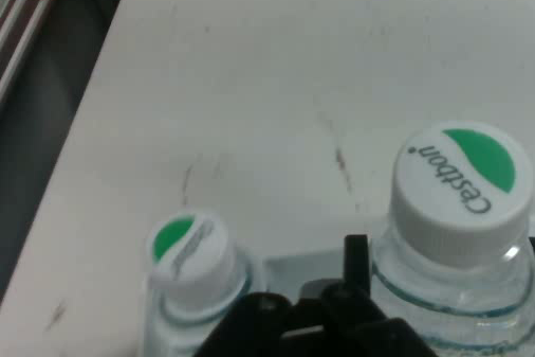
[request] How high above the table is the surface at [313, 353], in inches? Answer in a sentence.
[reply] It's 10.6 in up.
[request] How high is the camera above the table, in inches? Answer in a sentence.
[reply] The camera is at 15.6 in.
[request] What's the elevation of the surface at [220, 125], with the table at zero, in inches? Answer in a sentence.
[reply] Its height is 0.0 in.
